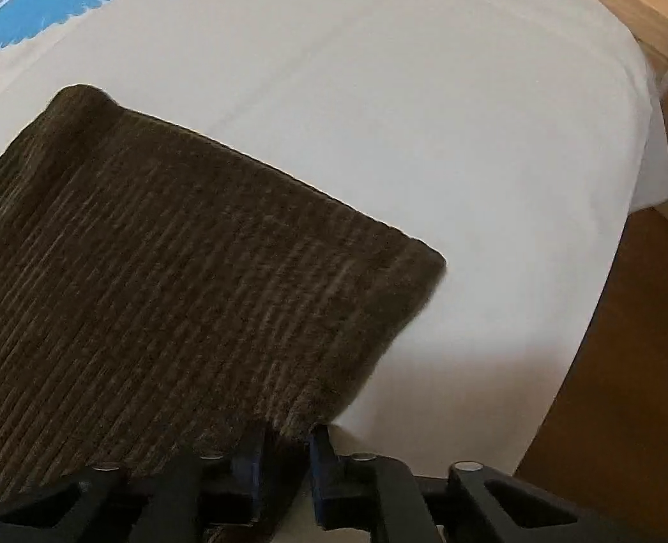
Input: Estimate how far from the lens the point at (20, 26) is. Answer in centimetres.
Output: 30.2 cm
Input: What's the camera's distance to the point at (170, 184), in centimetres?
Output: 18.7 cm
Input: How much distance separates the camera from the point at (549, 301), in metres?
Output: 0.197 m
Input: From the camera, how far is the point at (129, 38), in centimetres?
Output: 27.6 cm
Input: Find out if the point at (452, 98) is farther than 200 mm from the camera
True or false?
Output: true
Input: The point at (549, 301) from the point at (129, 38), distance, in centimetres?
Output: 29.6 cm
